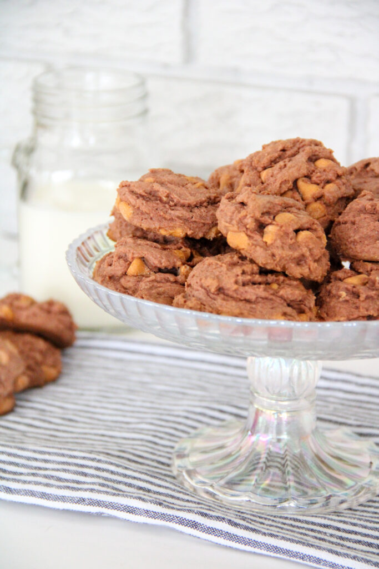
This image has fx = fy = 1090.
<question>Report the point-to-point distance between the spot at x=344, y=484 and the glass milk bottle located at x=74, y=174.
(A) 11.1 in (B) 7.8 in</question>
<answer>(A) 11.1 in</answer>
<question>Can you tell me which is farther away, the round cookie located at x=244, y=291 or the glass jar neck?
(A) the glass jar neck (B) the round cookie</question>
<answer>(A) the glass jar neck</answer>
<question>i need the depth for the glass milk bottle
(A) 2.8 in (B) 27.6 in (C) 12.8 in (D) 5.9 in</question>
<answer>(B) 27.6 in</answer>
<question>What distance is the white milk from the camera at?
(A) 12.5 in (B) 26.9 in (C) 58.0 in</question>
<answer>(B) 26.9 in</answer>
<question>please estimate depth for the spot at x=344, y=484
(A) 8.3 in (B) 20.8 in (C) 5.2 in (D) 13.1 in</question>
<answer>(B) 20.8 in</answer>
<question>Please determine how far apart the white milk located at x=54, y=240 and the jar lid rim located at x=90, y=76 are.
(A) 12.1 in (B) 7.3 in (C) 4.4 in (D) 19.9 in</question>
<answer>(C) 4.4 in</answer>
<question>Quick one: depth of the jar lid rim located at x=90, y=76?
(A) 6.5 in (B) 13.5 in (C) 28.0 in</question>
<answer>(C) 28.0 in</answer>
